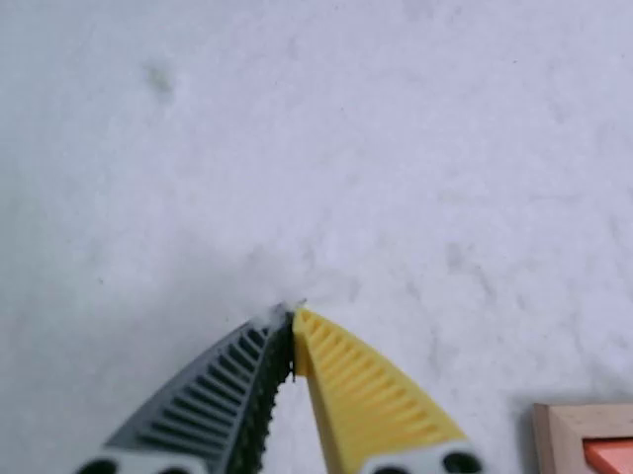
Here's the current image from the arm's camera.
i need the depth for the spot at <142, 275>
14.5 cm or so.

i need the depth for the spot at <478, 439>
13.9 cm or so.

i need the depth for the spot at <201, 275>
14.7 cm or so.

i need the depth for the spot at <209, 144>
16.0 cm or so.

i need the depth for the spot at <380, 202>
15.9 cm or so.

